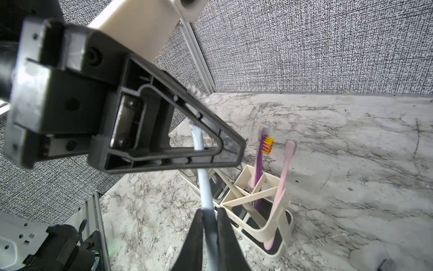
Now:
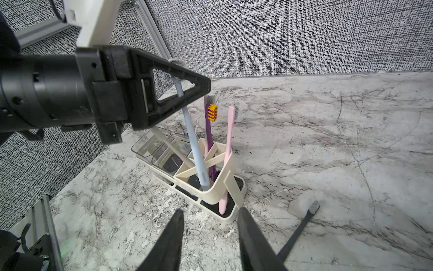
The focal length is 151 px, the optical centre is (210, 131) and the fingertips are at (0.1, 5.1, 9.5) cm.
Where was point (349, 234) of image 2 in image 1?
out of view
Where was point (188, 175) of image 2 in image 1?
[234, 204]
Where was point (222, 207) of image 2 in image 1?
[268, 243]
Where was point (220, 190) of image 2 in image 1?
[271, 229]
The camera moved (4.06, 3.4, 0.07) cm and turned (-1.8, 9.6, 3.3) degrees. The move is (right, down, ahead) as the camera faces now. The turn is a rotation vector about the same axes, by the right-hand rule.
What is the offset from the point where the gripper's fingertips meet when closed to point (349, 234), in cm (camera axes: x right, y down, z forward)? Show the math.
Match in image 1: out of view, so can't triangulate
Depth ≈ 21.2 cm
Right of the camera ≈ 19.5 cm
Down from the camera ≈ 13.4 cm
From the fingertips = (right, down, depth) − fingertips = (19.5, 13.4, 21.2) − (0.1, 5.1, 9.5) = (19.4, 8.3, 11.7) cm
Between the fingers? no
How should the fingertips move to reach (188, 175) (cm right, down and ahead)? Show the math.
Match in image 1: (234, 204)
Lens distortion: small
Corrected for the turn = (234, 204) rotated by (1.8, -9.6, -3.3) degrees = (212, 196)
Parallax in x = 212 − 188 = 24 px
Pixels from centre = 212 − 210 = 2 px
Depth = (focal length × move right − pixels from centre × move ahead) ÷ parallax = (151 × 4.06 − 2 × 0.07) ÷ 24 = (613.06 − 0.14) ÷ 24 = 612.92 ÷ 24 = 25.5 cm
Right of the camera ≈ -3.8 cm
Down from the camera ≈ 6.8 cm
From the fingertips = (right, down, depth) − fingertips = (-3.8, 6.8, 25.5) − (0.1, 5.1, 9.5) = (-3.9, 1.7, 16.0) cm
Between the fingers? no
